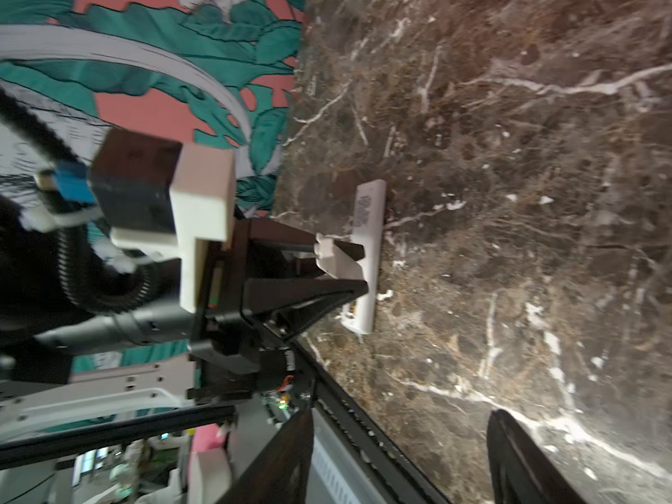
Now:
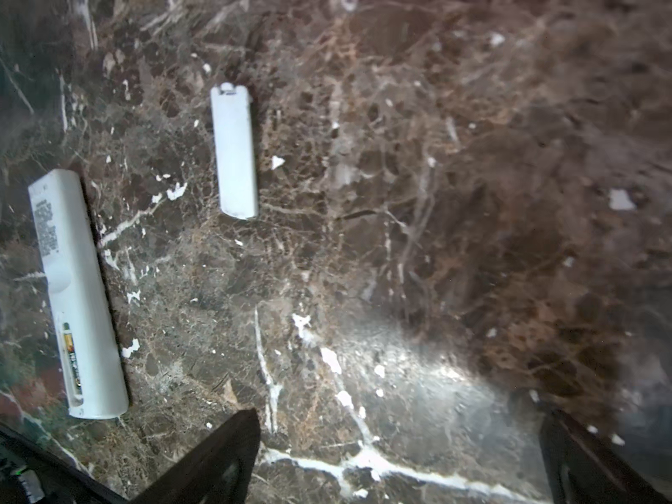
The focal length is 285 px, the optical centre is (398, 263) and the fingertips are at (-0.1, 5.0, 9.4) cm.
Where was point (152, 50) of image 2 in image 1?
[465, 119]
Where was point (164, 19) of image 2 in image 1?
[481, 102]
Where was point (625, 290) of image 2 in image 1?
out of view
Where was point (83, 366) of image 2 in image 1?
[361, 298]
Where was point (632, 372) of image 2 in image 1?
out of view
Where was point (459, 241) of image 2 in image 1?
out of view
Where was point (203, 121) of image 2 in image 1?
[491, 166]
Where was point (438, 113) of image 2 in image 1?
out of view
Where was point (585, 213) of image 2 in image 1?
out of view
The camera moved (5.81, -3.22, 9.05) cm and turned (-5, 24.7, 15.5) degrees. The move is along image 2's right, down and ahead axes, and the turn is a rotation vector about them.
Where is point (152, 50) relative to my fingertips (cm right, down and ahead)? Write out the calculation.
Match in image 1: (465, 119)
Lens distortion: small
Without the rotation = (465, 119) rotated by (5, -24.7, -15.5) degrees = (294, 86)
Shift in x = 294 - 152 = 142 px
Pixels from centre = 294 - 398 = -104 px
Depth = (focal length * move right - pixels from centre * move ahead) / shift = (285 * 5.81 - (-104) * 9.05) / 142 = (1655.85 - (-941.2)) / 142 = 2597.05 / 142 = 18.3 cm
Right of the camera: about -15.8 cm
Down from the camera: about -12.9 cm
Offset = (right, down, depth) - fingertips = (-15.8, -12.9, 18.3) - (-0.1, 5.0, 9.4) = (-15.7, -17.9, 8.9) cm
Would the fingertips close on that exact spot? no
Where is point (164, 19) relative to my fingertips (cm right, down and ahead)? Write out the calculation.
Match in image 1: (481, 102)
Lens distortion: small
Without the rotation = (481, 102) rotated by (5, -24.7, -15.5) degrees = (306, 67)
Shift in x = 306 - 164 = 142 px
Pixels from centre = 306 - 398 = -92 px
Depth = (focal length * move right - pixels from centre * move ahead) / shift = (285 * 5.81 - (-92) * 9.05) / 142 = (1655.85 - (-832.6)) / 142 = 2488.45 / 142 = 17.5 cm
Right of the camera: about -14.3 cm
Down from the camera: about -14.1 cm
Offset = (right, down, depth) - fingertips = (-14.3, -14.1, 17.5) - (-0.1, 5.0, 9.4) = (-14.2, -19.1, 8.1) cm
Would the fingertips close on that exact spot? no
